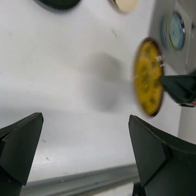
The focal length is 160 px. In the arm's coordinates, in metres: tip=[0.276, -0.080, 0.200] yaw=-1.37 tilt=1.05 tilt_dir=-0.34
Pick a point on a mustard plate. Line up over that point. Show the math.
Mustard plate: at (146, 77)
Going straight down, the gripper lands at: (18, 104)
Gap right in the picture ≈ 0.201 m
Gap up in the picture ≈ 0.054 m
Picture right, in the arm's axes = (cos(yaw), sin(yaw)) = (cos(-1.37), sin(-1.37)) = (0.199, -0.980)
Picture up, in the arm's axes = (-sin(yaw), cos(yaw)) = (0.980, 0.199)
Move = gap right * picture right + gap up * picture up = 0.201 * (0.199, -0.980) + 0.054 * (0.980, 0.199) = (0.093, -0.186) m
Goal = tip + move = (0.276, -0.080) + (0.093, -0.186) = (0.369, -0.266) m
Distance to move = sqrt(0.093^2 + (-0.186)^2) = 0.208 m
Already lined up (within 0.02 m)? 0.208 >= 0.02, so no
